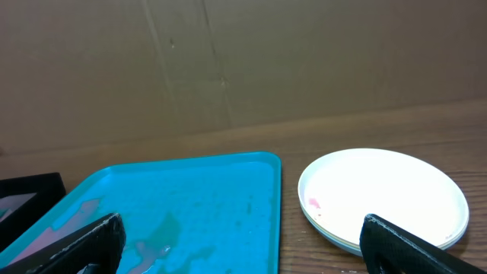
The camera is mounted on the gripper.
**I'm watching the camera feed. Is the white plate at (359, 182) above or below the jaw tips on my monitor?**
Above.

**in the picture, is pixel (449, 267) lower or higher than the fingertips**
Lower.

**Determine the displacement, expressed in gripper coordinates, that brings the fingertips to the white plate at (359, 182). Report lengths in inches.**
6.7 inches to the right, 5.4 inches down, 8.9 inches forward.

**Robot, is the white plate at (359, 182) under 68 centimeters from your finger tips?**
Yes.

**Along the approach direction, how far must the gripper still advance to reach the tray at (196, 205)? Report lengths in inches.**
9.4 inches.

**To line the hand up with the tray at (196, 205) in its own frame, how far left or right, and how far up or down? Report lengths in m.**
0.073 meters to the left, 0.192 meters down.

